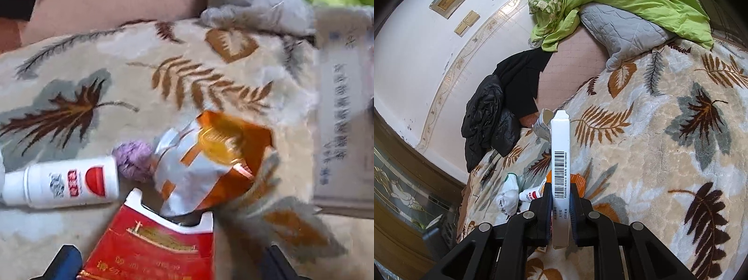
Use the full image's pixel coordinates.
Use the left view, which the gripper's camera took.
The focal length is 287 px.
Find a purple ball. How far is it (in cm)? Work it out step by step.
Pixel: (133, 156)
Endpoints: (130, 180), (133, 141)
Size in the image = sqrt((133 - 130)**2 + (180 - 141)**2) = 39 px
Real size ~ 2.7 cm
Depth = focal length * real size / size in the image = 287 * 2.7 / 39 = 19.9 cm
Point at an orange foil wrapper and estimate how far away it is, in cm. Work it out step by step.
Pixel: (209, 162)
Endpoints: (152, 180), (272, 134)
Size in the image = sqrt((272 - 152)**2 + (180 - 134)**2) = 129 px
Real size ~ 7.2 cm
Depth = focal length * real size / size in the image = 287 * 7.2 / 129 = 16.0 cm
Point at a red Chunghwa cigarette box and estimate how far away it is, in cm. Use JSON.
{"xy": [154, 273], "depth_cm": 11.5}
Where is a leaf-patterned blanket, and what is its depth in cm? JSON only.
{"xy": [87, 83], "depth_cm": 29.2}
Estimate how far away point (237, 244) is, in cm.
18.0
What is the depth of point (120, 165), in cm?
19.1
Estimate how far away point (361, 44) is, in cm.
12.2
